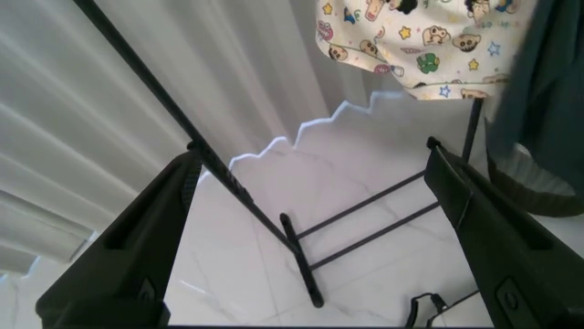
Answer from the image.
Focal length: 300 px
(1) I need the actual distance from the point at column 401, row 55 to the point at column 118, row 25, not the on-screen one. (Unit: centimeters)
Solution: approx. 89.3 centimeters
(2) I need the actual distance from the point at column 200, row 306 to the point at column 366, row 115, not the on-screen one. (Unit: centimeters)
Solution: approx. 113.5 centimeters
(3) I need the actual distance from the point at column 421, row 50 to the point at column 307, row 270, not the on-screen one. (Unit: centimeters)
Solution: approx. 82.8 centimeters
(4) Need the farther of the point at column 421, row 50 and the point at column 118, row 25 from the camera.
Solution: the point at column 118, row 25
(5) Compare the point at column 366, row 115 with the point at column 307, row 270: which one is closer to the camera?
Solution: the point at column 307, row 270
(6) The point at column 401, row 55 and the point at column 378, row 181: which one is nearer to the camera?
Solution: the point at column 401, row 55
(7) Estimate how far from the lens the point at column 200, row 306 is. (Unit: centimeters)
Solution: approx. 118.7 centimeters
